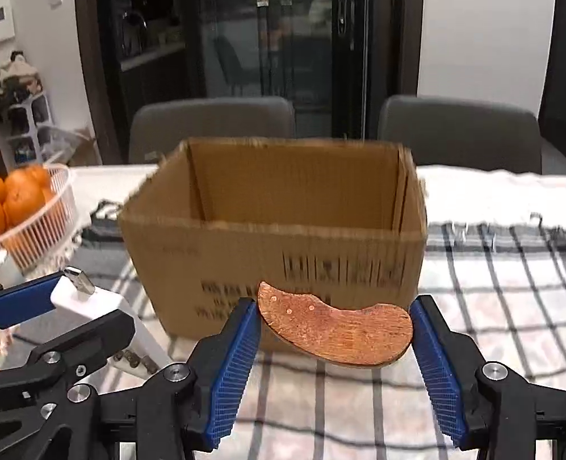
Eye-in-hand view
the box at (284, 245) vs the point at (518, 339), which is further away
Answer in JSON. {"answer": "point at (518, 339)"}
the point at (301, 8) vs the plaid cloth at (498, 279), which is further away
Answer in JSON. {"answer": "point at (301, 8)"}
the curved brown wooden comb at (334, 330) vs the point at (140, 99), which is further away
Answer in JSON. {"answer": "point at (140, 99)"}
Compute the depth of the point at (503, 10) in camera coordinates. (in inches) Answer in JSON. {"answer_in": 38.5}
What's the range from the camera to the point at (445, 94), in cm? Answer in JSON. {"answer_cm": 124.9}
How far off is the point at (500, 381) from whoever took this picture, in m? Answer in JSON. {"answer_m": 0.064}
